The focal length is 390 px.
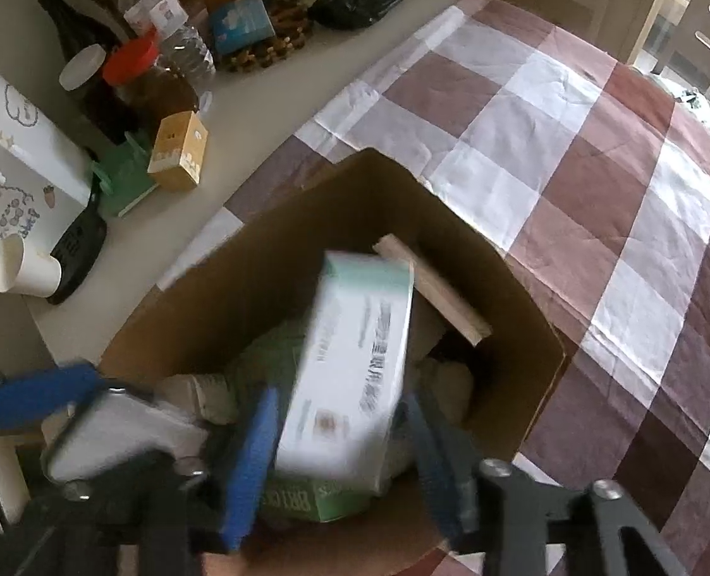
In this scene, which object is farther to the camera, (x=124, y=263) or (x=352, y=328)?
(x=124, y=263)

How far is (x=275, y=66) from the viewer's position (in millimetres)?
435

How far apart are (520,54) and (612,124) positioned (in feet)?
0.475

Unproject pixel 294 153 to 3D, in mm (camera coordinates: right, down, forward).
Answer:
(-63, -142, 390)

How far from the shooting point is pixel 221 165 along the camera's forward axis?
40.1 cm

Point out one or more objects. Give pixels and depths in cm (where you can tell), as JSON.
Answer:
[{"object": "open brown cardboard box", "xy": [474, 295]}, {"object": "checked cloth", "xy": [632, 182], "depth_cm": 33.0}, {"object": "green band", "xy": [354, 371]}]

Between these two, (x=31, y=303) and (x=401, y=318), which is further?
(x=31, y=303)

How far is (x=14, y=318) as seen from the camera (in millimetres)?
405

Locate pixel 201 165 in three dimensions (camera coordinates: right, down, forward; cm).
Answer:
(-17.1, -13.9, 39.9)

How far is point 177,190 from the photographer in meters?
0.393

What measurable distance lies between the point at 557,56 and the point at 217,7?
47.4cm

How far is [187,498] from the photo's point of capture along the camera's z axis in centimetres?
6.7

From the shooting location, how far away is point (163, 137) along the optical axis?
1.204ft

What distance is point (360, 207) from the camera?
0.215 m

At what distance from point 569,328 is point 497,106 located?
246 mm

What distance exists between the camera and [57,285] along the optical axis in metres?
0.369

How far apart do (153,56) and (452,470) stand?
0.441 metres
